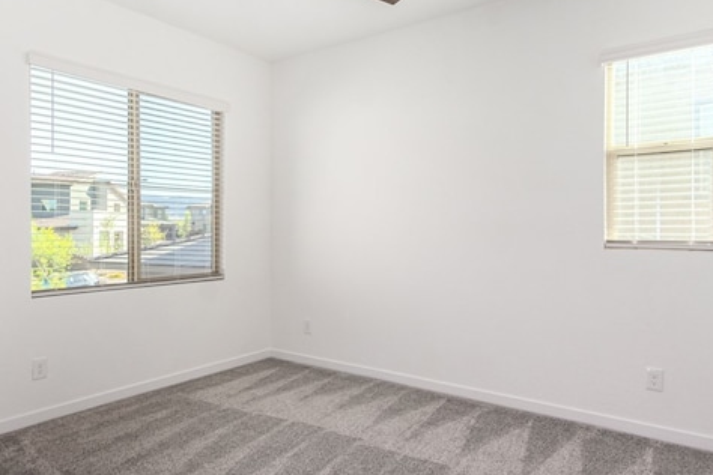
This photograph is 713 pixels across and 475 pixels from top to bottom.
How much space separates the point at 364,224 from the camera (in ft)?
13.4

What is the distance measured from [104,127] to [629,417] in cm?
376

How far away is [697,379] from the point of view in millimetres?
2818

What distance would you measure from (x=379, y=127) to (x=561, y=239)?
5.28 ft

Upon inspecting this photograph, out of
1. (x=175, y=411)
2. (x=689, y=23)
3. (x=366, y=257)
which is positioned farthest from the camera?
(x=366, y=257)

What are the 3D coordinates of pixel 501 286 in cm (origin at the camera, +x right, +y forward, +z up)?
(97, 343, -32)

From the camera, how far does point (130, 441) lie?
2.80 m

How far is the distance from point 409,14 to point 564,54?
1.11 metres

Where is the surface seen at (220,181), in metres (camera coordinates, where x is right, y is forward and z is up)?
(-1.16, 4.22, 0.48)

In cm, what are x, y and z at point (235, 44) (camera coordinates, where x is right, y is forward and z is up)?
(-102, 411, 163)

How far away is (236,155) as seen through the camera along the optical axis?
431 centimetres

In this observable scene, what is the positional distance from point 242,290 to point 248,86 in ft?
5.97

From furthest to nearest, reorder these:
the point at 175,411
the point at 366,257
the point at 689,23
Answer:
1. the point at 366,257
2. the point at 175,411
3. the point at 689,23

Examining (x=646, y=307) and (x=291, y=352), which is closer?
(x=646, y=307)

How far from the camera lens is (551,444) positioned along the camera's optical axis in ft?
9.38

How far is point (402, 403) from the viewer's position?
3.48 meters

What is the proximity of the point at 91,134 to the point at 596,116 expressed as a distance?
3233 mm

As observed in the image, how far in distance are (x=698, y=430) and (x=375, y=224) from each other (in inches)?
92.7

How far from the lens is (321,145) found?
433cm

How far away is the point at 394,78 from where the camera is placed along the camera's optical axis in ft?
12.7

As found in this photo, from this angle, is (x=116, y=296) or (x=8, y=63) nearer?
(x=8, y=63)

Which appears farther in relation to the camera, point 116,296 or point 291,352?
point 291,352

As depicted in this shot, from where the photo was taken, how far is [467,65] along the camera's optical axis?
3.51 meters
